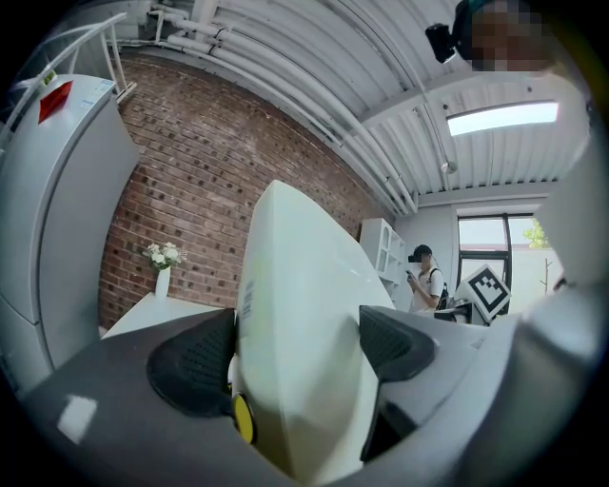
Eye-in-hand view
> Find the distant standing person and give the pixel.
<421, 277>
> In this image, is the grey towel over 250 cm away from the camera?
I can't find the grey towel in this picture.
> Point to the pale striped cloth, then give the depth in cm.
This image doesn't seem to have a pale striped cloth in it.
